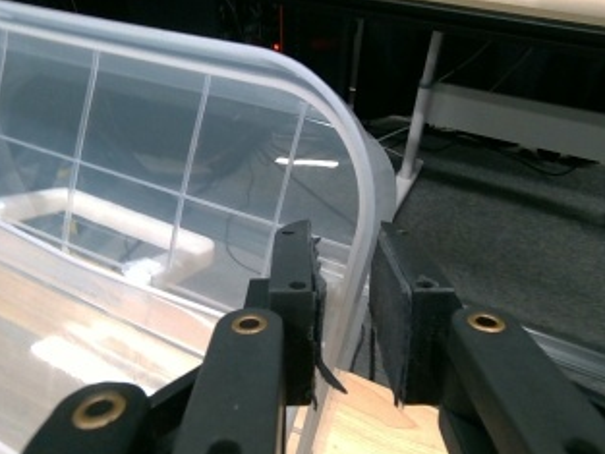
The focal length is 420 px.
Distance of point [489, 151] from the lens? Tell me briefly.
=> It's 1.74 m away.
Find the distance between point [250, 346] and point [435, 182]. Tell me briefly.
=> Approximately 1.62 m.
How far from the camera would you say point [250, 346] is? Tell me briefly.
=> 0.06 m, roughly.
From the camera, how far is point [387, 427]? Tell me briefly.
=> 0.29 m from the camera.
